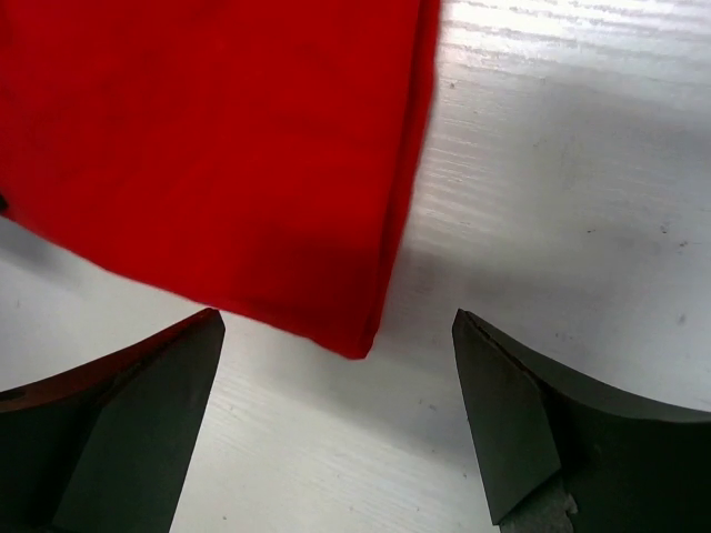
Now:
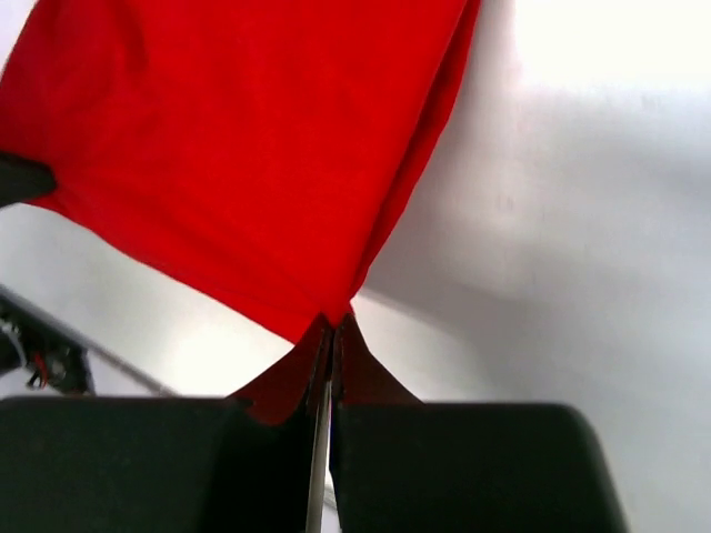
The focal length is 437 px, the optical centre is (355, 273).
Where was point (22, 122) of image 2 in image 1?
out of view
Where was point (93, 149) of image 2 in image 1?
out of view
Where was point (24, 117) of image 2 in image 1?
out of view
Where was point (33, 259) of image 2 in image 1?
out of view
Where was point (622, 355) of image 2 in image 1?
out of view
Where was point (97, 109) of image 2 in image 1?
out of view
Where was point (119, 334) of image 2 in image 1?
hidden
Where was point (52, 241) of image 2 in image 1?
out of view
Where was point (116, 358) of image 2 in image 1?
hidden
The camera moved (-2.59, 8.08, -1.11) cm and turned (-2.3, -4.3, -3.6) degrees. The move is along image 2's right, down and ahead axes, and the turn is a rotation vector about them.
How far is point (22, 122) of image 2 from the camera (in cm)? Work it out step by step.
Same point in image 1: out of view, so can't triangulate
Estimated depth ≈ 22.9 cm
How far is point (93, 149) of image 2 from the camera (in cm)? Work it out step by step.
Same point in image 1: out of view, so can't triangulate
Estimated depth ≈ 22.5 cm
